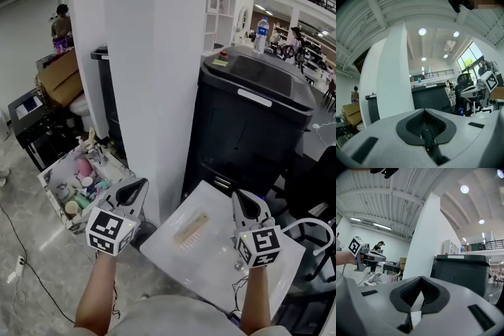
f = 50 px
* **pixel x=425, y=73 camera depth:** 21 ft
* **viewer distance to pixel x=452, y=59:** 18 ft
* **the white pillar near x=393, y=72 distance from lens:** 1 ft
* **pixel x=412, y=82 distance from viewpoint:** 20 ft
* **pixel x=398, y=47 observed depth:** 1 ft
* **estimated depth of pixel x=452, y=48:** 14 ft
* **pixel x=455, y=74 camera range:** 20 ft
